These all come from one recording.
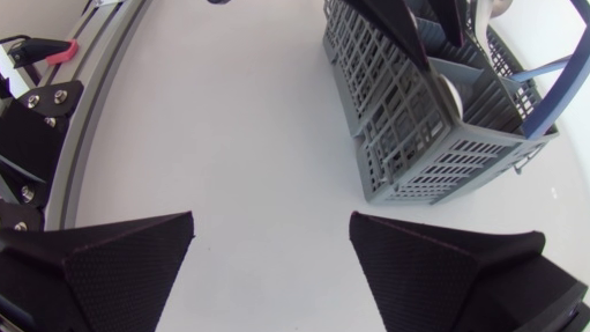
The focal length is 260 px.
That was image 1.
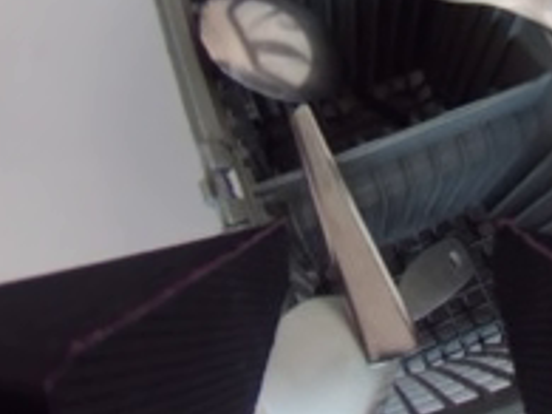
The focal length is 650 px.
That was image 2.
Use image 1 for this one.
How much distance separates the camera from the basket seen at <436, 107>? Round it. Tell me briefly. 12 centimetres or so.
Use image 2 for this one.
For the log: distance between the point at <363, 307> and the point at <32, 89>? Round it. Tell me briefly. Close to 21 centimetres.
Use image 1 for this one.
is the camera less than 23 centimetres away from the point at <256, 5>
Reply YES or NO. NO
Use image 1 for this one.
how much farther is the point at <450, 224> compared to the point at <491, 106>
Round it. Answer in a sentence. It's 6 centimetres farther away.
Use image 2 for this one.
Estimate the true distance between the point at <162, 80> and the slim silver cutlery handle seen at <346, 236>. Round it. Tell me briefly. approx 16 centimetres
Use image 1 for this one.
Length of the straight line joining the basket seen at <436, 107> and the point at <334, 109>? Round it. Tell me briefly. Estimated: 14 centimetres.
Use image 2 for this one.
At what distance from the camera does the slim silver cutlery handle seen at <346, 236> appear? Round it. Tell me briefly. Looks like 12 centimetres.
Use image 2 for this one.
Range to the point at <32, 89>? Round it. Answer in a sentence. I'd say 27 centimetres.
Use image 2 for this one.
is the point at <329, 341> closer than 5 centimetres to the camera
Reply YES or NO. NO
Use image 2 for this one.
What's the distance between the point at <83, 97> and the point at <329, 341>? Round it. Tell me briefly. Estimated: 19 centimetres.
